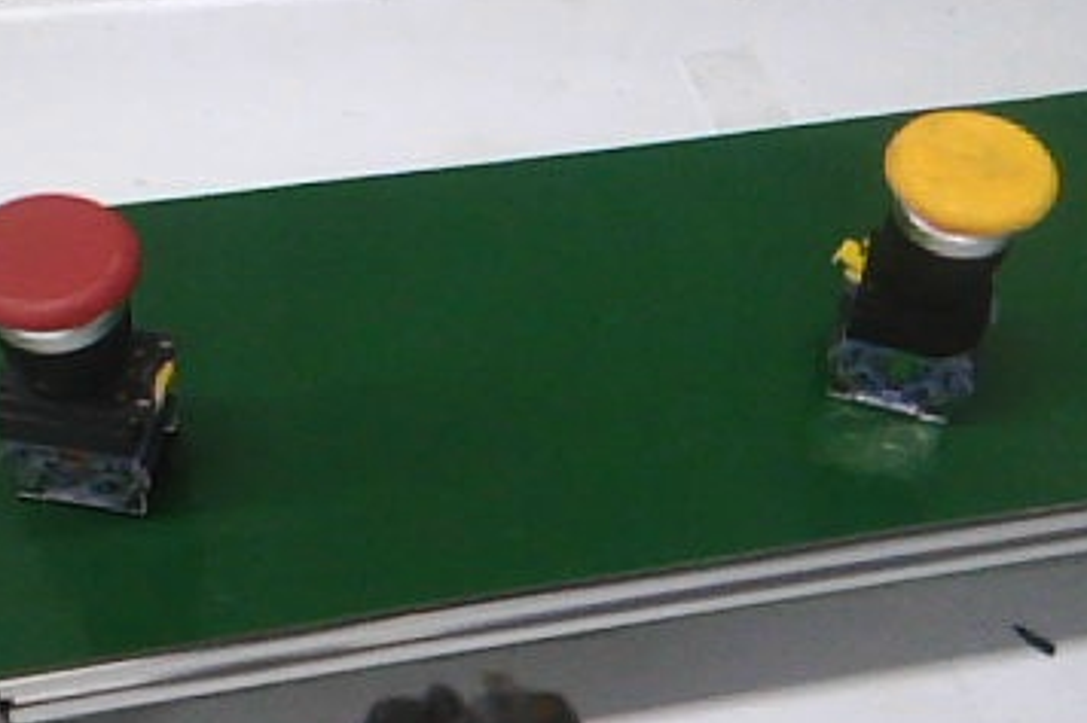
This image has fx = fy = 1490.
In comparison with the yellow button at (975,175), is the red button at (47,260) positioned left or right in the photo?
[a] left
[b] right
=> [a] left
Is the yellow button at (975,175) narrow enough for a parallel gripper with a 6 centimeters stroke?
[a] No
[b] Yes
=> [b] Yes
